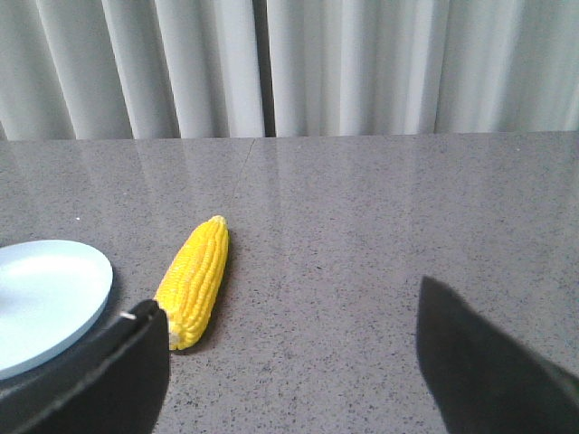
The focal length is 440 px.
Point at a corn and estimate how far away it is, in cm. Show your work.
Location: (185, 294)
Endpoints: (165, 273), (217, 289)
Size in the image = sqrt((217 - 165)^2 + (289 - 273)^2) = 54 px
True size ≈ 4.8 cm
Depth = focal length * true size / size in the image = 440 * 4.8 / 54 = 39.1 cm
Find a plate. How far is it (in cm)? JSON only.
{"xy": [55, 280], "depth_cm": 46.5}
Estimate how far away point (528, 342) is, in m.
0.368
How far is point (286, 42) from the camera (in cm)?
70.8
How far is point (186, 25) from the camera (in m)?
0.715
